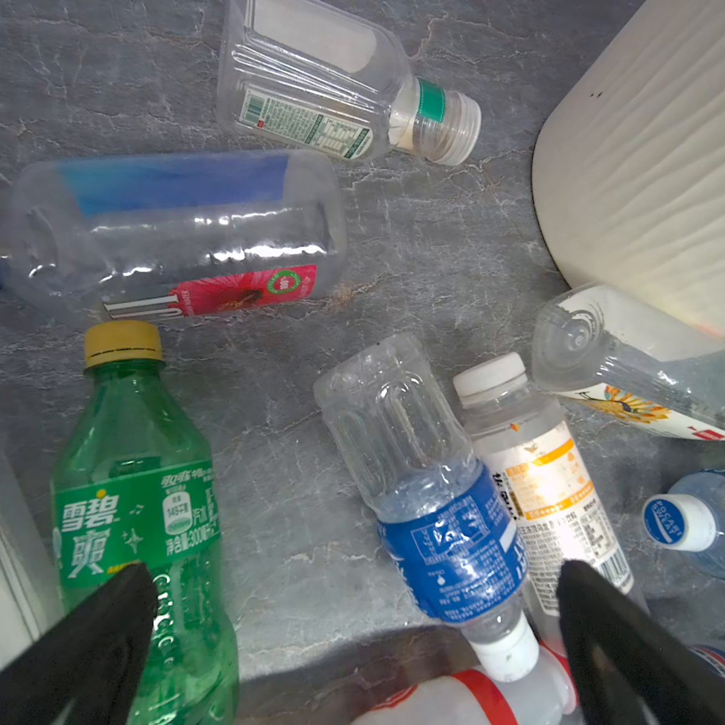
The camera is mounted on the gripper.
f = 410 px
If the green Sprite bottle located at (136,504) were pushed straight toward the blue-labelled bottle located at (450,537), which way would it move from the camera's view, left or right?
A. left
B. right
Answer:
B
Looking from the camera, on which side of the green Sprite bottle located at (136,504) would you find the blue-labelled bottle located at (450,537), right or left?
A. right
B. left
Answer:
A
